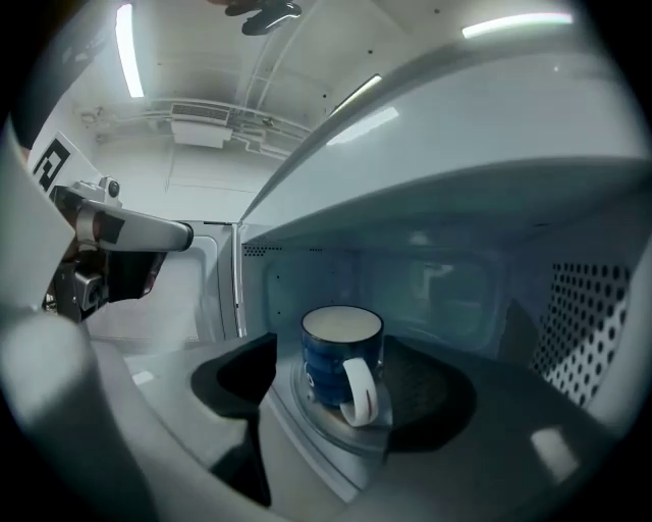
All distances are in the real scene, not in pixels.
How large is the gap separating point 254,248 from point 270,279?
59 mm

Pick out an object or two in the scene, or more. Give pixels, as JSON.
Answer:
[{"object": "cup", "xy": [332, 362]}, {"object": "perforated wall", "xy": [586, 325]}, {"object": "glass plate", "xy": [347, 436]}]

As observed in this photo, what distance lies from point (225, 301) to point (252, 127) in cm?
320.8

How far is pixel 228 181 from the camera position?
97.65 inches

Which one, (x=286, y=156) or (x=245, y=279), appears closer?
(x=245, y=279)

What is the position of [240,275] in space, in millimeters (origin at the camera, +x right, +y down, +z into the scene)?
(-132, 24, 219)

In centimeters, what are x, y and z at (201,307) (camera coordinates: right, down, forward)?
(-19.8, 7.5, 19.8)

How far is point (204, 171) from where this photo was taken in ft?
7.172

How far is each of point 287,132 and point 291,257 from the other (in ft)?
10.964

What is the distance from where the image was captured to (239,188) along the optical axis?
2.617 meters

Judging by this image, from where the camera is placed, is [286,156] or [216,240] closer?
[216,240]

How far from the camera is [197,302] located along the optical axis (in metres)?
0.194

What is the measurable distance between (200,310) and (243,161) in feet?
11.499

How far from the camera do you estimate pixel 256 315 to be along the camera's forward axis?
0.233 m

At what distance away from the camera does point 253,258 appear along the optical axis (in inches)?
8.99

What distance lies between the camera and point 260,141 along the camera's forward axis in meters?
2.195

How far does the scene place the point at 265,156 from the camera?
284.0 cm
